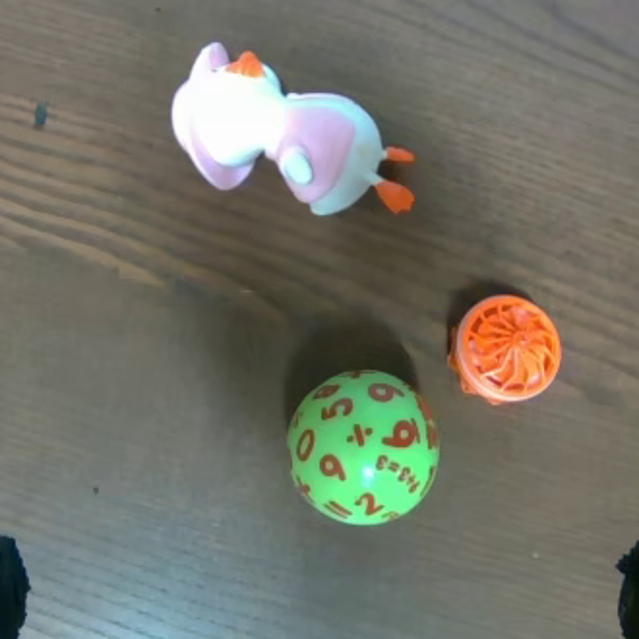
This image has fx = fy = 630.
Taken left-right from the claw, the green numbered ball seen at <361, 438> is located 2.0 centimetres right.
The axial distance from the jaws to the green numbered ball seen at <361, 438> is 13.5 centimetres.
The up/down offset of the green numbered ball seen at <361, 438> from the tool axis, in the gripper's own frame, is 6.7 centimetres down.
